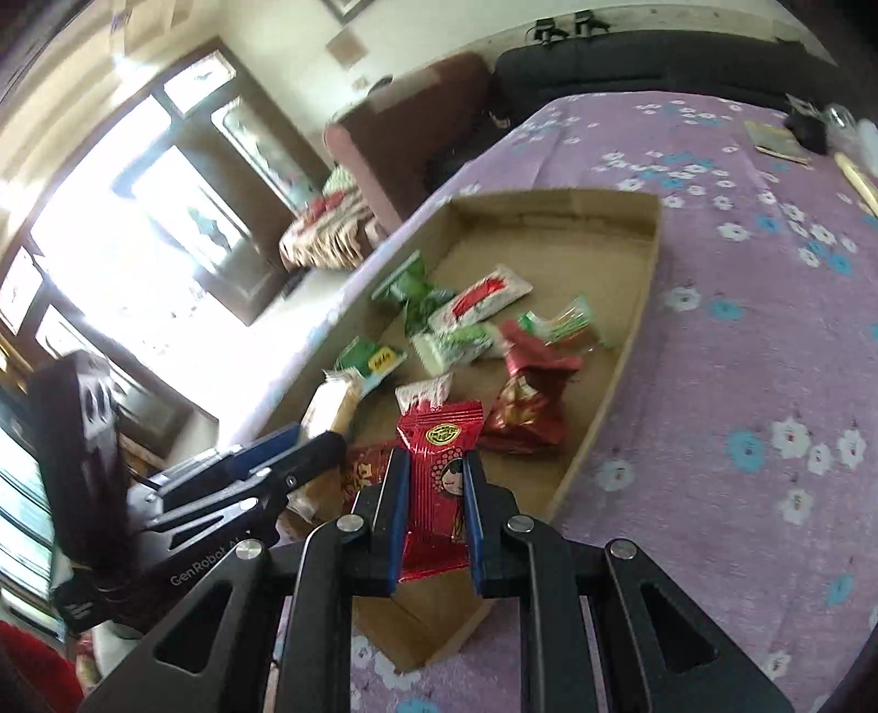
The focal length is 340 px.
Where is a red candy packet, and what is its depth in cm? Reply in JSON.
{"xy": [525, 419], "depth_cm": 15.2}
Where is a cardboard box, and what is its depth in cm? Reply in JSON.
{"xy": [592, 243], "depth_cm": 22.3}
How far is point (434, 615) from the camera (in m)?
0.14
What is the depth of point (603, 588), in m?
0.06
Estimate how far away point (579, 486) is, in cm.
14.4
